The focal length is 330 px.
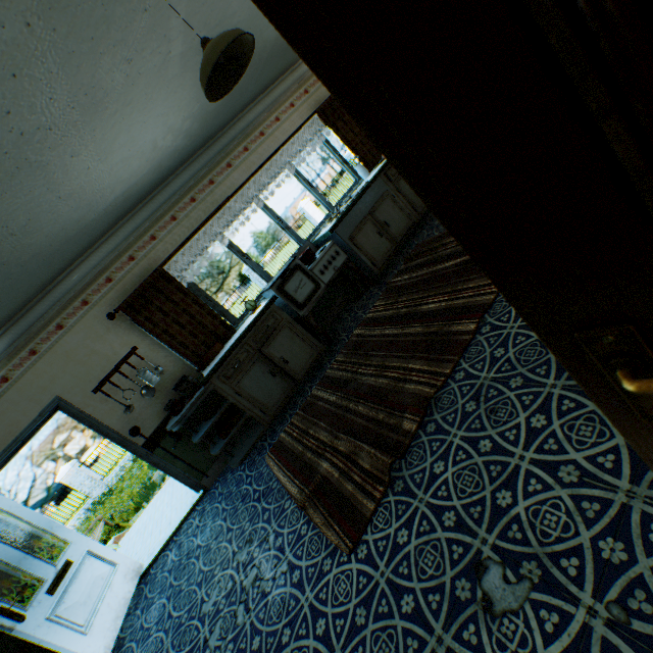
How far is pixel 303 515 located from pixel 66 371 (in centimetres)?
352

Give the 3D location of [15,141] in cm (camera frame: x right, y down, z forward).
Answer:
(-200, -119, 210)

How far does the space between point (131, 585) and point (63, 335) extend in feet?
10.6

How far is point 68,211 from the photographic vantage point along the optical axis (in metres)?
3.16

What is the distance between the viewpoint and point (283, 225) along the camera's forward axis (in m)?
5.43

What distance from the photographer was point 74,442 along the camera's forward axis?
187 feet

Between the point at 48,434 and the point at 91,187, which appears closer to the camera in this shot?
the point at 91,187

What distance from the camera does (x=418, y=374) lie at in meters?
2.70

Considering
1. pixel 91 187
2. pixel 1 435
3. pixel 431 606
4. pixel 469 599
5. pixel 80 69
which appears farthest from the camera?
pixel 1 435

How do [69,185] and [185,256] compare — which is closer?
[69,185]

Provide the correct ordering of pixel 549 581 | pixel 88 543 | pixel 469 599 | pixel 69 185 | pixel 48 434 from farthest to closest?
pixel 48 434
pixel 88 543
pixel 69 185
pixel 469 599
pixel 549 581

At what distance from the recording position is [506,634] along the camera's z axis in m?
1.25

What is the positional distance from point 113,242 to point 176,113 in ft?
6.13

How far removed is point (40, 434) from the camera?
2142 inches

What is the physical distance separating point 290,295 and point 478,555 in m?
3.64

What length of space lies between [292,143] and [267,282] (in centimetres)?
238

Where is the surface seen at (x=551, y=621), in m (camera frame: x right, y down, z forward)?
(0.82, 1.07, 1.19)

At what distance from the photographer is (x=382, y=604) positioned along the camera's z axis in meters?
1.69

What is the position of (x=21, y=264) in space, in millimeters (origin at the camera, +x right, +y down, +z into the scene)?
(-2950, -598, 3162)

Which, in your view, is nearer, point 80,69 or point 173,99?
point 80,69

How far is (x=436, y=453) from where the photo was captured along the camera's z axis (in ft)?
6.82

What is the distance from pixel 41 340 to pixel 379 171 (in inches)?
206

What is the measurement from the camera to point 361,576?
1.89 metres
